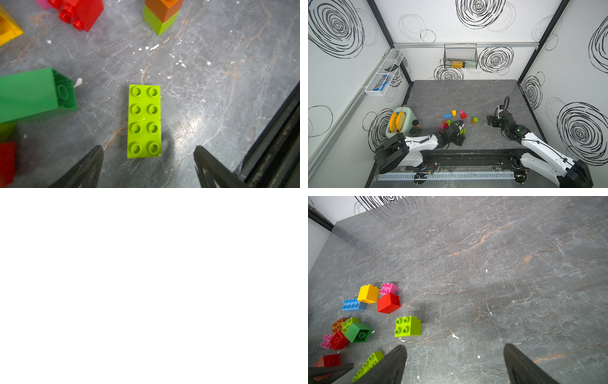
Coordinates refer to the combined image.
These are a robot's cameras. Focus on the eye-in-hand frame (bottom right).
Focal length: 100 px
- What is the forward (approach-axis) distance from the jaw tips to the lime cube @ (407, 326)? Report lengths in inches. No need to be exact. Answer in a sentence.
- In the pointing direction, the distance still to close between the jaws and the lime cube @ (407, 326) is 3 inches.
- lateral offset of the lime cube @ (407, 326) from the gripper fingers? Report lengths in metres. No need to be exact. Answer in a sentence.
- The side-to-side move that centers the gripper on the lime cube @ (407, 326) is 0.09 metres to the left.
